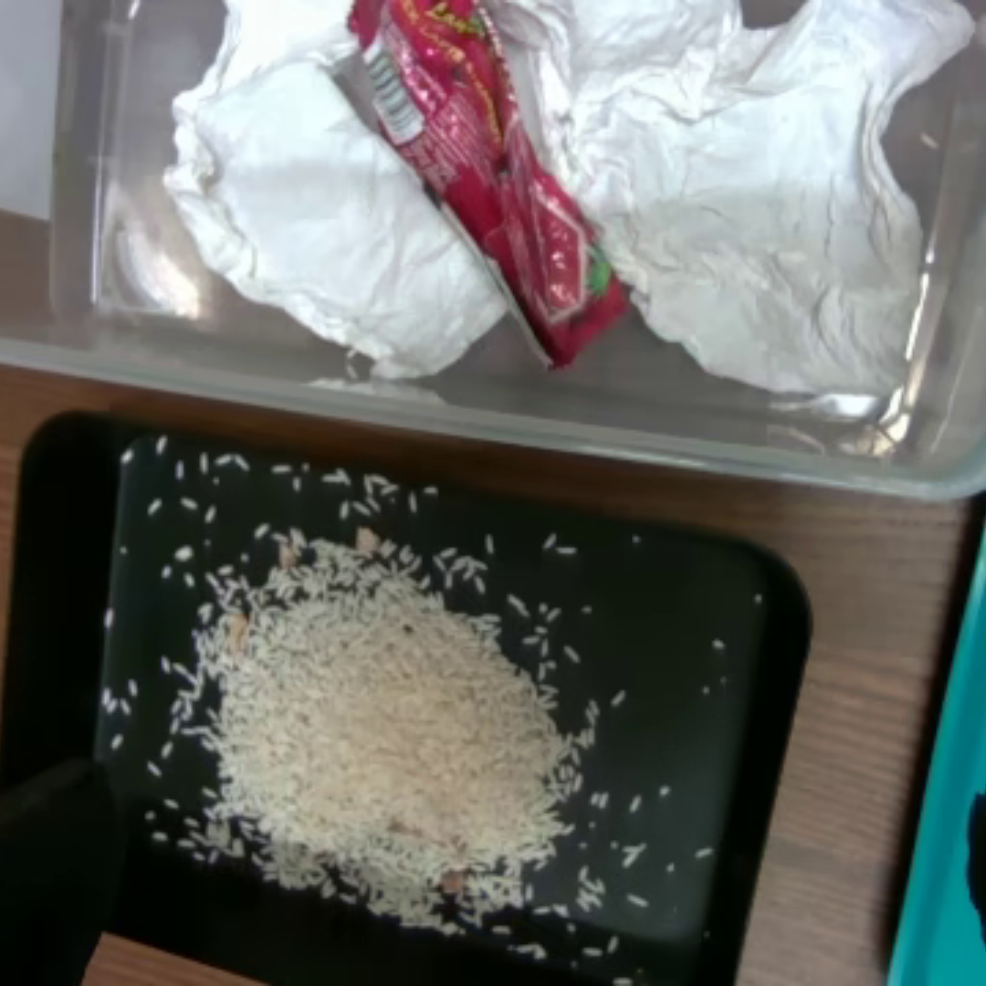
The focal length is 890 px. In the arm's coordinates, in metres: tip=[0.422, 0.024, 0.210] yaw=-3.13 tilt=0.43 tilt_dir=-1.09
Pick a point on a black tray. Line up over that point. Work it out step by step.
Black tray: at (677, 590)
Spot straight below the gripper: (671, 548)
Gap right in the image ≈ 0.003 m
Gap up in the image ≈ -0.014 m
Image right, in the arm's axes = (cos(yaw), sin(yaw)) = (cos(-3.13), sin(-3.13)) = (-1.000, -0.012)
Image up, in the arm's axes = (-sin(yaw), cos(yaw)) = (0.012, -1.000)
Move = gap right × image right + gap up × image up = 0.003 × (-1.000, -0.012) + (-0.014) × (0.012, -1.000) = (-0.003, 0.014) m
Goal = tip + move = (0.422, 0.024) + (-0.003, 0.014) = (0.419, 0.038) m
Distance to move = √((-0.003)² + 0.014²) = 0.014 m
Lined up to begin with (within 0.02 m)? 0.014 < 0.02, so yes
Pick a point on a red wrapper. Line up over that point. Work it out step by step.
Red wrapper: at (434, 58)
Spot straight below the gripper: (671, 548)
Gap right in the image ≈ -0.071 m
Gap up in the image ≈ 0.151 m
Image right, in the arm's axes = (cos(yaw), sin(yaw)) = (cos(-3.13), sin(-3.13)) = (-1.000, -0.012)
Image up, in the arm's axes = (-sin(yaw), cos(yaw)) = (0.012, -1.000)
Move = gap right × image right + gap up × image up = -0.071 × (-1.000, -0.012) + 0.151 × (0.012, -1.000) = (0.073, -0.150) m
Goal = tip + move = (0.422, 0.024) + (0.073, -0.150) = (0.495, -0.126) m
Distance to move = √(0.073² + (-0.150)²) = 0.167 m
Lined up to begin with (within 0.02 m)? 0.167 ≥ 0.02, so no
